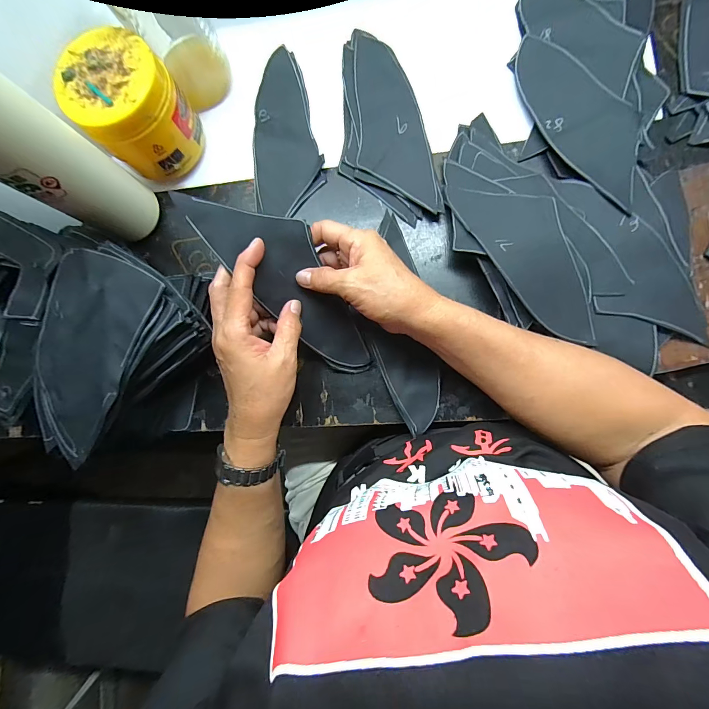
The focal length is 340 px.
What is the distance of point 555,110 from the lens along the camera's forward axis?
0.325 m

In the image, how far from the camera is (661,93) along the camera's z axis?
31.3 cm

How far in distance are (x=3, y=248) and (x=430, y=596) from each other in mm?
419

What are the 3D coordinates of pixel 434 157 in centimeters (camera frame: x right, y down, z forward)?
(8.2, -20.1, 34.3)

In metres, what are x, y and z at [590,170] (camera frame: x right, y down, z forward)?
(0.219, -0.171, 0.311)

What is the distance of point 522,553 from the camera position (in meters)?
0.177

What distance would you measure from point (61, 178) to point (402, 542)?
0.366m

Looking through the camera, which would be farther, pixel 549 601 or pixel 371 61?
pixel 371 61

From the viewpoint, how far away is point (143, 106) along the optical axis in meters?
0.287

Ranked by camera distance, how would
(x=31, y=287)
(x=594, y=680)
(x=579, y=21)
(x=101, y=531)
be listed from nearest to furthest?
(x=594, y=680) < (x=31, y=287) < (x=579, y=21) < (x=101, y=531)

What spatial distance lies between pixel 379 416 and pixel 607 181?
0.301 m

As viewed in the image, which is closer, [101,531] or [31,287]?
[31,287]

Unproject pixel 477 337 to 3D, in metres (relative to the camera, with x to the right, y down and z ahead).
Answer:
(0.097, -0.013, 0.264)

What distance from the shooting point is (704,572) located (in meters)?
0.148

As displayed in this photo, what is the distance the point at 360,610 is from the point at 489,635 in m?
0.063

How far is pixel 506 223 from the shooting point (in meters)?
0.303

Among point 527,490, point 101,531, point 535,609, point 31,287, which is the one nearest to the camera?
point 535,609

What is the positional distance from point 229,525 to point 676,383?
0.429m

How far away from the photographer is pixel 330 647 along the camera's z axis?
16.7cm

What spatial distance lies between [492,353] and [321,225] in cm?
17.9

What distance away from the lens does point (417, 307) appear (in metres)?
0.259

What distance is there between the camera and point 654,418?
0.793 ft

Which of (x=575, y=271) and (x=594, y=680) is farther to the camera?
(x=575, y=271)
